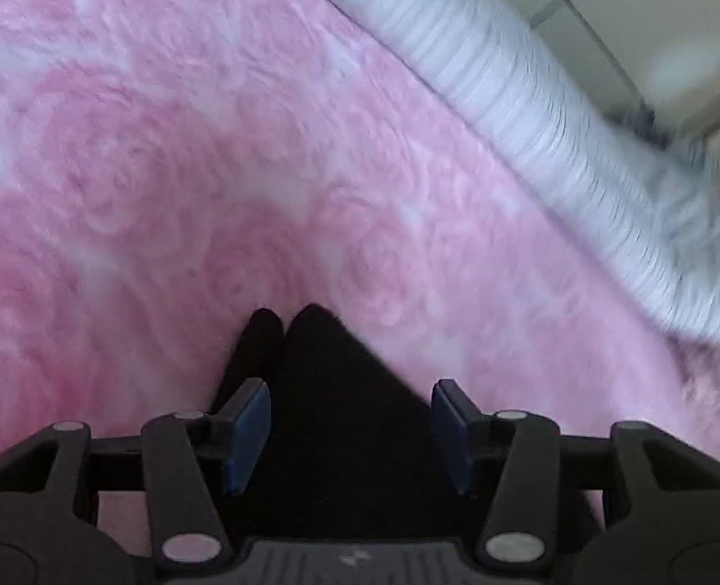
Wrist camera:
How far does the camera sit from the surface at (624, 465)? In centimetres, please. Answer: 7.9 centimetres
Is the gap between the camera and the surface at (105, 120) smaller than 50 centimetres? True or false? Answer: true
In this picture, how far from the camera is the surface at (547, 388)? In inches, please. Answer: 19.9 inches
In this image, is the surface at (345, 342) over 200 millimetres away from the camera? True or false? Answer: true
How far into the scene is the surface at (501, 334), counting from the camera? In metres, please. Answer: 0.485 metres
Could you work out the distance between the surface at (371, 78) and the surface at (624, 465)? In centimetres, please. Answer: 54.3 centimetres
